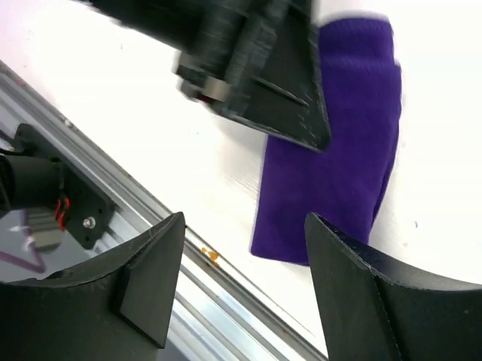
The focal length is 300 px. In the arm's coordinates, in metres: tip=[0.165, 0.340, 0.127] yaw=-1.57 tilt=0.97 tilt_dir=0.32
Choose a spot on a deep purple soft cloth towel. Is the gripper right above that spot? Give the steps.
Deep purple soft cloth towel: at (339, 184)
Going straight down, the gripper lands at: (285, 212)
Error right in the image ≈ 0.037 m
Error up in the image ≈ 0.020 m
Image right, in the arm's axes = (cos(yaw), sin(yaw)) = (cos(-1.57), sin(-1.57)) = (0.001, -1.000)
Image up, in the arm's axes = (-sin(yaw), cos(yaw)) = (1.000, 0.001)
Move = error right * image right + error up * image up = 0.037 * (0.001, -1.000) + 0.020 * (1.000, 0.001) = (0.020, -0.037) m
Goal = tip + move = (0.165, 0.340) + (0.020, -0.037) = (0.185, 0.303) m
Length of the move = sqrt(0.020^2 + (-0.037)^2) = 0.042 m
Lined up (within 0.02 m)? 0.042 >= 0.02, so no
